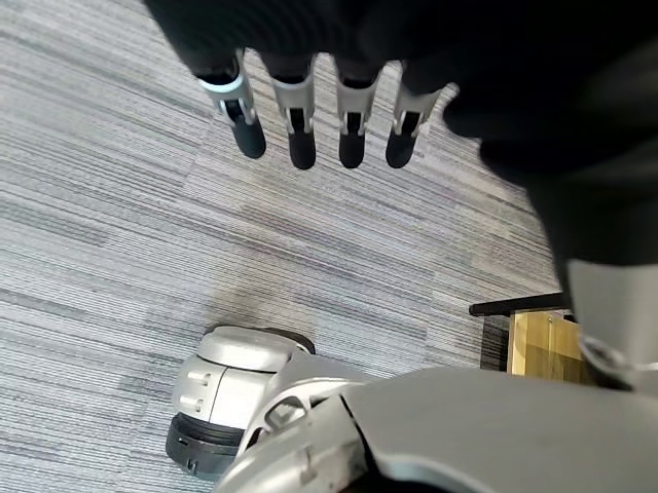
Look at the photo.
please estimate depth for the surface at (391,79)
85.5cm
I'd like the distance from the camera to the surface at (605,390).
8.1cm
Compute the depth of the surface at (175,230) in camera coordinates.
59.7cm
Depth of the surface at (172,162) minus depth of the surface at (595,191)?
56.4cm
